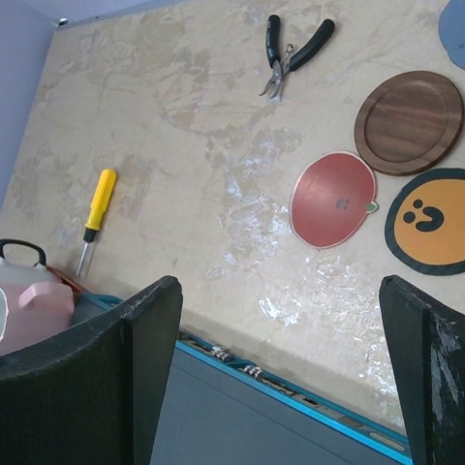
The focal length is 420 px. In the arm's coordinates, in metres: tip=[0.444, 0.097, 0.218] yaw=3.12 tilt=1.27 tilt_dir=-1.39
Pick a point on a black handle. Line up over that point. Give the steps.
Black handle: at (312, 47)
Spot straight below the gripper: (432, 328)
Gap right in the image ≈ -0.077 m
Gap up in the image ≈ 0.269 m
Image right, in the arm's axes = (cos(yaw), sin(yaw)) = (cos(3.12), sin(3.12)) = (-1.000, 0.022)
Image up, in the arm's axes = (-sin(yaw), cos(yaw)) = (-0.022, -1.000)
Move = gap right × image right + gap up × image up = -0.077 × (-1.000, 0.022) + 0.269 × (-0.022, -1.000) = (0.071, -0.271) m
Target = tip + move = (0.444, 0.097) + (0.071, -0.271) = (0.515, -0.174) m
Distance to move = √(0.071² + (-0.271)²) = 0.280 m
Lined up to begin with (within 0.02 m)? 0.280 ≥ 0.02, so no
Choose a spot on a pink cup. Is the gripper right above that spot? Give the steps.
Pink cup: at (24, 314)
Spot straight below the gripper: (432, 328)
Gap right in the image ≈ -0.395 m
Gap up in the image ≈ 0.029 m
Image right, in the arm's axes = (cos(yaw), sin(yaw)) = (cos(3.12), sin(3.12)) = (-1.000, 0.022)
Image up, in the arm's axes = (-sin(yaw), cos(yaw)) = (-0.022, -1.000)
Move = gap right × image right + gap up × image up = -0.395 × (-1.000, 0.022) + 0.029 × (-0.022, -1.000) = (0.394, -0.038) m
Target = tip + move = (0.444, 0.097) + (0.394, -0.038) = (0.838, 0.059) m
Distance to move = √(0.394² + (-0.038)²) = 0.396 m
Lined up (within 0.02 m)? 0.396 ≥ 0.02, so no
